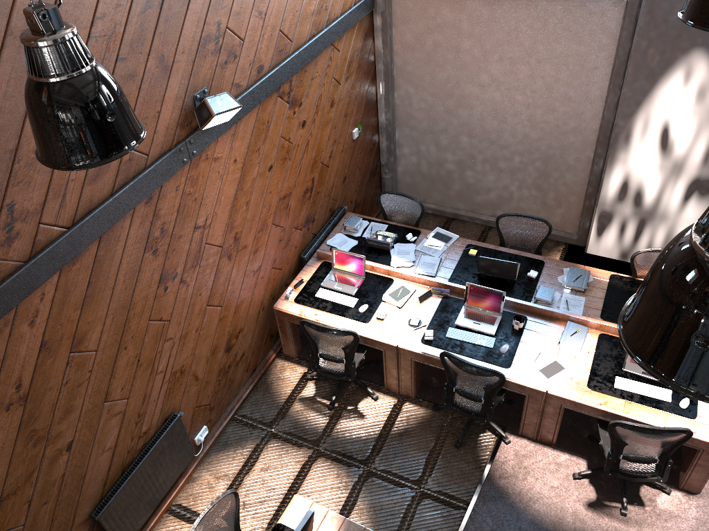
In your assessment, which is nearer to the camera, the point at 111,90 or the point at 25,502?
the point at 111,90

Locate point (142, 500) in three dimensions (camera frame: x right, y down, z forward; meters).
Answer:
(-1.74, 1.93, 5.03)

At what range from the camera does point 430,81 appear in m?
7.27

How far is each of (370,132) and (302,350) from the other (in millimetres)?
2890

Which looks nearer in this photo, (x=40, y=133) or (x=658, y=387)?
(x=40, y=133)

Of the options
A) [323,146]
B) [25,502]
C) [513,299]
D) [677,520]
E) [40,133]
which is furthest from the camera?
[323,146]

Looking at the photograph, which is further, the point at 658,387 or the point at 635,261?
the point at 635,261

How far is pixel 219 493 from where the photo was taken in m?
5.53

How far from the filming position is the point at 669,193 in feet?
21.3

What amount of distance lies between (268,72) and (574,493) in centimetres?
451

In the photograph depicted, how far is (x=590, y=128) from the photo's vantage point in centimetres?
677

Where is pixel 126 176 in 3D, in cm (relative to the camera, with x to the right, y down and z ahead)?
(-154, -60, 413)

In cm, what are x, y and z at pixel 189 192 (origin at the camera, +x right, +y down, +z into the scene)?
(-128, -57, 477)

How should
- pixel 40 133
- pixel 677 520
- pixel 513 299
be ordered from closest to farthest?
pixel 40 133, pixel 677 520, pixel 513 299

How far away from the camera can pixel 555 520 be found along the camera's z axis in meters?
5.11

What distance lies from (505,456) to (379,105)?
4.40 meters

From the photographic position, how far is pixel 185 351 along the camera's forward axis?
5234 millimetres

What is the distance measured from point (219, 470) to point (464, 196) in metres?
4.58

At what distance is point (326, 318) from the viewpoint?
6045 millimetres

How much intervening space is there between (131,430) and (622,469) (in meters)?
3.92

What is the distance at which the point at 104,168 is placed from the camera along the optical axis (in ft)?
12.9

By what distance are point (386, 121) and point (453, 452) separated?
13.7 ft

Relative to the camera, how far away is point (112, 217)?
404cm
